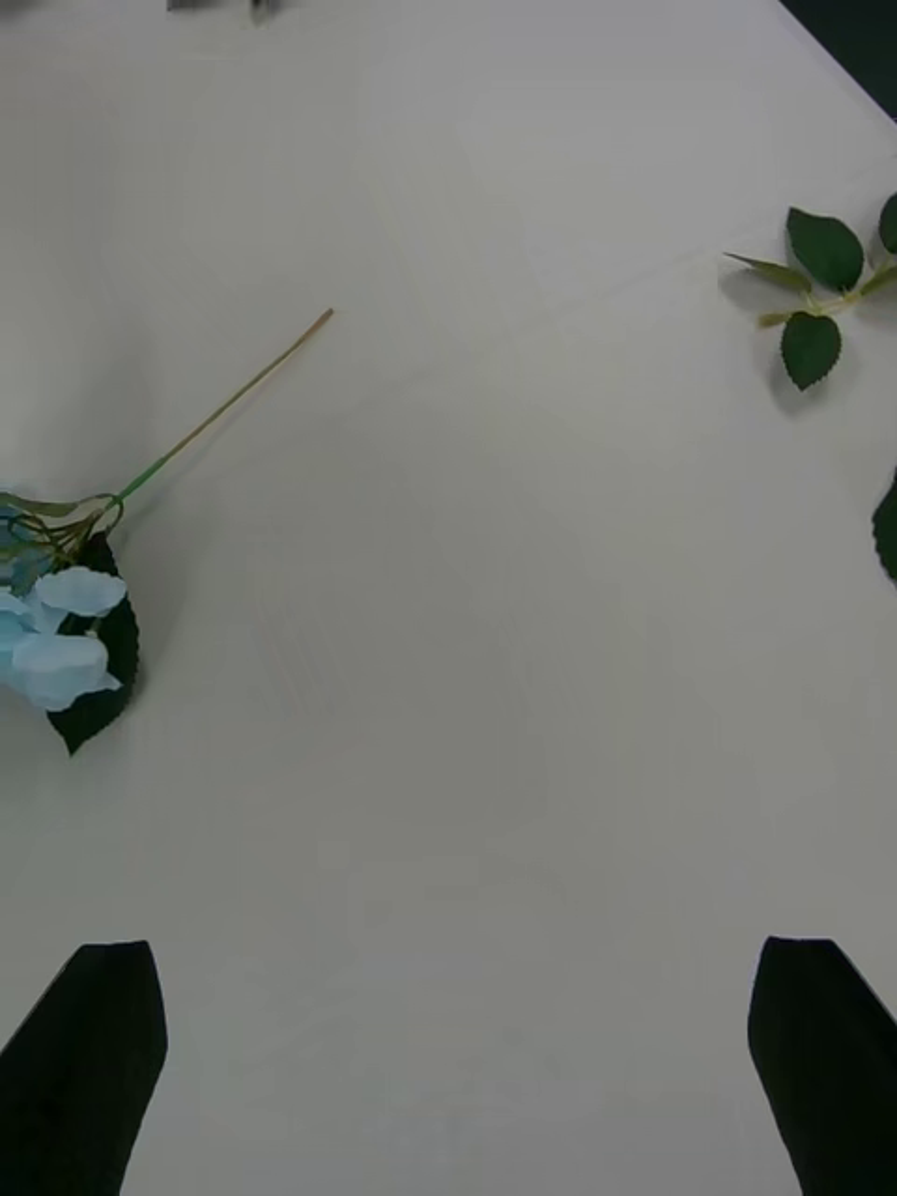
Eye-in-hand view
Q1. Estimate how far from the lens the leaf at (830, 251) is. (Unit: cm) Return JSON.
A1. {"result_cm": 37.2}

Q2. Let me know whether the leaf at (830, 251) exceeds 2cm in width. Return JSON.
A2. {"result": true}

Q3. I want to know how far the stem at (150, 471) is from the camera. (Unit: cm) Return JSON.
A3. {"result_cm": 41.9}

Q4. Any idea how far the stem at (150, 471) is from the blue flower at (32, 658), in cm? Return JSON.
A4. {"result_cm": 13.6}

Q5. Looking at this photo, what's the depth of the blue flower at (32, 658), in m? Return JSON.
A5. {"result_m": 0.327}

